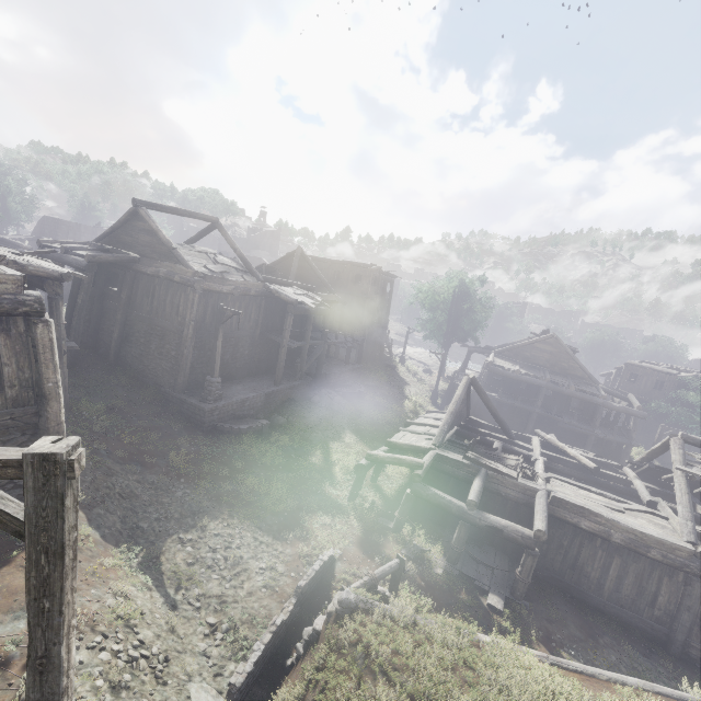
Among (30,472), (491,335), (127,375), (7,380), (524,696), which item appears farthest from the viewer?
(491,335)

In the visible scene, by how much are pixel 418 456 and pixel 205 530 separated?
12640 mm

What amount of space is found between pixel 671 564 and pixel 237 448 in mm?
16873

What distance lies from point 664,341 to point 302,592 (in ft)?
281

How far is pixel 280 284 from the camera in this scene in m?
24.7

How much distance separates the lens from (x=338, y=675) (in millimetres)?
5930

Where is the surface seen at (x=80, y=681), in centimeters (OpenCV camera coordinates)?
(-423, 519, 549)

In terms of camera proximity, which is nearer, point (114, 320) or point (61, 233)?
point (114, 320)

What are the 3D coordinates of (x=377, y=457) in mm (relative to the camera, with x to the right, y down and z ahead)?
(1141, 4539, 14898)

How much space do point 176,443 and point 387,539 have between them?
9618 mm

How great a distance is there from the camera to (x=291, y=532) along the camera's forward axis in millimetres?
12516

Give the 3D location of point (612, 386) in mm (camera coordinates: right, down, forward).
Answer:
(28838, 3913, 38531)

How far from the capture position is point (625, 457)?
26.5 meters

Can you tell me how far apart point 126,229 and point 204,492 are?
14.8 metres

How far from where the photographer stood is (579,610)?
12.6 meters

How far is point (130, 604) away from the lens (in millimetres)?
7566

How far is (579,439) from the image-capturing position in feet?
96.9

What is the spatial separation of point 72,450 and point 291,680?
7643 mm

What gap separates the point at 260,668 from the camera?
25.5 feet

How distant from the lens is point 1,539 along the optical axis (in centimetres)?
743

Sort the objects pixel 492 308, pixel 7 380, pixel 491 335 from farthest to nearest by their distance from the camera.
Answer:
pixel 491 335 > pixel 492 308 > pixel 7 380

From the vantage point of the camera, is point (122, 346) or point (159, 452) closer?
point (159, 452)

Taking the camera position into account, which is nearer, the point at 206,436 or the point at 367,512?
the point at 367,512
